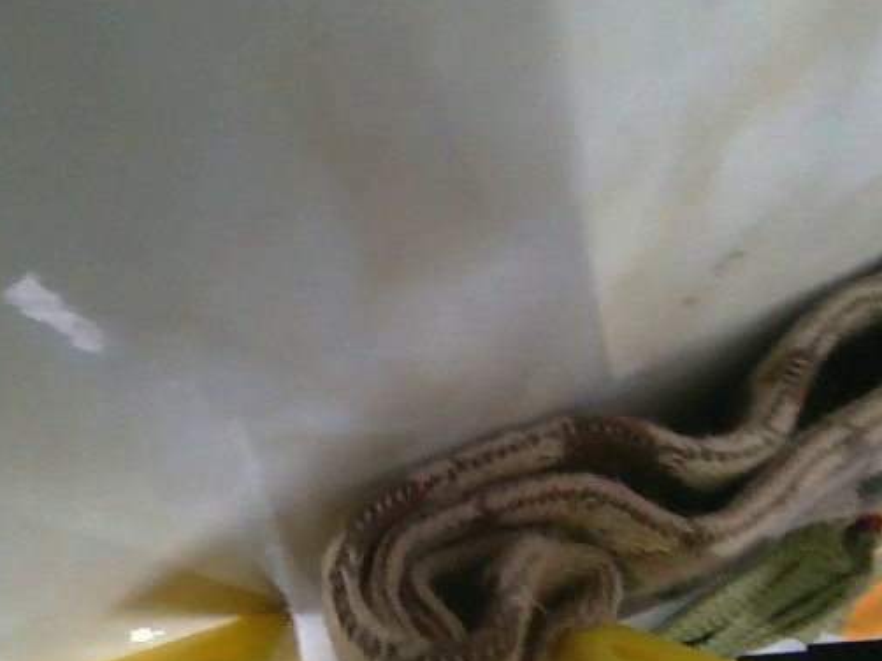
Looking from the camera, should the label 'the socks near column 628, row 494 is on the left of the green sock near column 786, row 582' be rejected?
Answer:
no
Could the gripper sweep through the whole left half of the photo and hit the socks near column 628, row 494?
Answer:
no
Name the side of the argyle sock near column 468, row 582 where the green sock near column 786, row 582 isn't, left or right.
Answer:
left
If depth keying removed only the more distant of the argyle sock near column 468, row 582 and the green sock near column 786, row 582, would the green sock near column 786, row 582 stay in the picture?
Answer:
no
